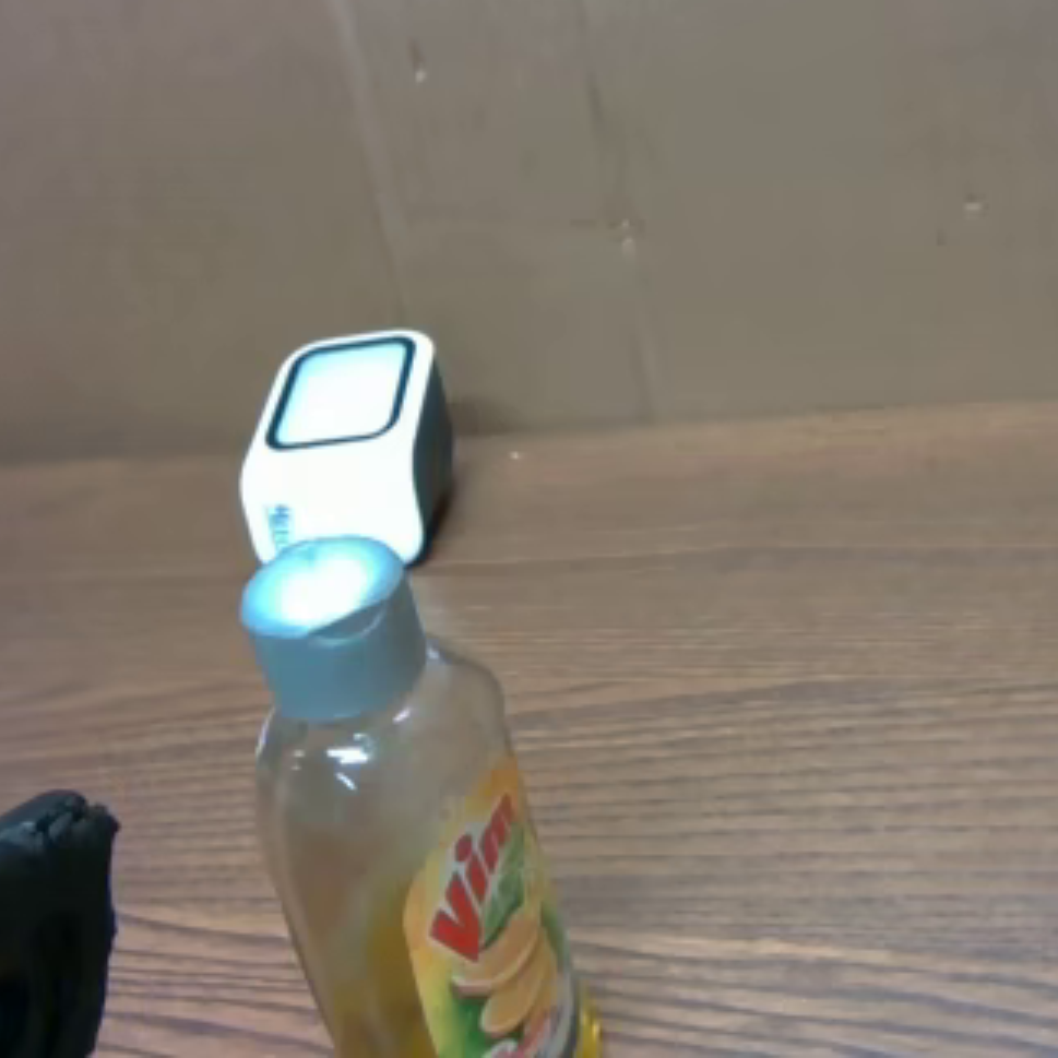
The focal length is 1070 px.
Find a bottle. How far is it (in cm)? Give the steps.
Pixel: (407, 876)
Endpoints: (266, 853), (517, 779)
Apparent size = √((517 - 266)² + (853 - 779)²) = 262 px
Physical size ≈ 5.1 cm
Depth = focal length × physical size / apparent size = 1070 × 5.1 / 262 = 20.8 cm
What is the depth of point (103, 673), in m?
0.493
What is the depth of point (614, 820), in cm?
36.0
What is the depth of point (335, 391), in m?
0.564
